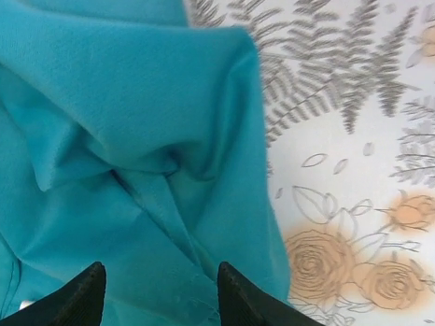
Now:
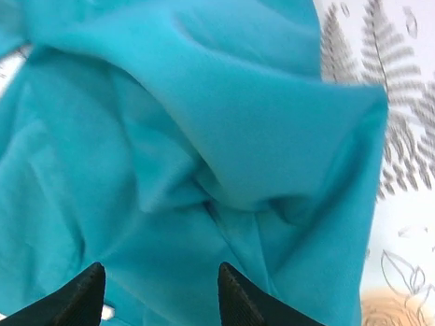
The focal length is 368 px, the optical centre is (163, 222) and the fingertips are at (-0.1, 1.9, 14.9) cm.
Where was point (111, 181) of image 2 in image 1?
[14, 171]
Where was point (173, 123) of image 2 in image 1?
[41, 94]
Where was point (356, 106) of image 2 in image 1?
[216, 46]
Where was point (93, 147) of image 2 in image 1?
out of view
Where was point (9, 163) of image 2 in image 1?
out of view
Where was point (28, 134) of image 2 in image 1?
out of view
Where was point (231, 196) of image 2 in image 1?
[116, 153]
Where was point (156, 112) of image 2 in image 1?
[27, 89]
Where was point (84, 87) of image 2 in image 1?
out of view
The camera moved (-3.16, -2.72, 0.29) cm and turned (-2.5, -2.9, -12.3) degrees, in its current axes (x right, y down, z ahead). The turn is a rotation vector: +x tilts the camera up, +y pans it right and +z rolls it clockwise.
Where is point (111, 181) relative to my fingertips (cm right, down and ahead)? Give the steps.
Match in image 1: (14, 171)
Lens distortion: small
With the camera's turn undone = (14, 171) rotated by (2.5, 2.9, 12.3) degrees = (50, 127)
Disparity in x = 50 - 111 = -61 px
Pixels from centre = 50 - 163 = -113 px
Depth = (focal length × move right - pixels from centre × move ahead) / disparity = (368 × (-3.16) - (-113) × 0.29) / (-61) = (-1162.88 - (-32.77)) / (-61) = -1130.11 / (-61) = 18.5 cm
Right of the camera = (x - centre x) × depth / focal length = (111 - 163) × 18.5 / 368 = -2.6 cm
Down from the camera = (y - centre y) × depth / focal length = (181 - 222) × 18.5 / 368 = -2.1 cm
From the fingertips = (right, down, depth) - fingertips = (-2.6, -2.1, 18.5) - (-0.1, 1.9, 14.9) = (-2.5, -4.0, 3.6) cm
Is that point where the fingertips would close? no
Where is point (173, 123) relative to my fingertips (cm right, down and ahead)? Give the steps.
Match in image 1: (41, 94)
Lens distortion: small
With the camera's turn undone = (41, 94) rotated by (2.5, 2.9, 12.3) degrees = (91, 56)
Disparity in x = 91 - 173 = -82 px
Pixels from centre = 91 - 163 = -72 px
Depth = (focal length × move right - pixels from centre × move ahead) / disparity = (368 × (-3.16) - (-72) × 0.29) / (-82) = (-1162.88 - (-20.88)) / (-82) = -1142 / (-82) = 13.9 cm
Right of the camera = (x - centre x) × depth / focal length = (173 - 163) × 13.9 / 368 = 0.4 cm
Down from the camera = (y - centre y) × depth / focal length = (123 - 222) × 13.9 / 368 = -3.7 cm
From the fingertips = (right, down, depth) - fingertips = (0.4, -3.7, 13.9) - (-0.1, 1.9, 14.9) = (0.5, -5.6, -1.0) cm
Is that point where the fingertips would close? no
